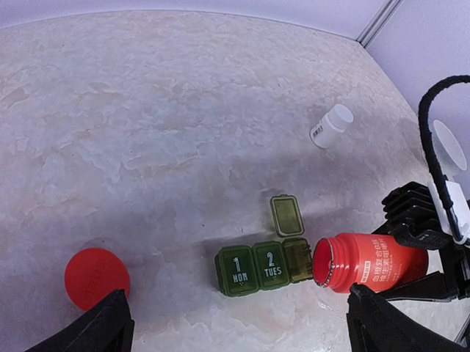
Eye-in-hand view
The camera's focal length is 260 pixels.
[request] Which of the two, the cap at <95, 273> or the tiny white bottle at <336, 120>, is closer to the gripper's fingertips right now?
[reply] the cap
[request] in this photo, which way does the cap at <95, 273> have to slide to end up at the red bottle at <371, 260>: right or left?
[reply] right
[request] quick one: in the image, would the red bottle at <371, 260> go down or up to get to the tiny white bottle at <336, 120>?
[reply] up
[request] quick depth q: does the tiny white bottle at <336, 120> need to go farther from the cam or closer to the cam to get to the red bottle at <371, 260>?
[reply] closer
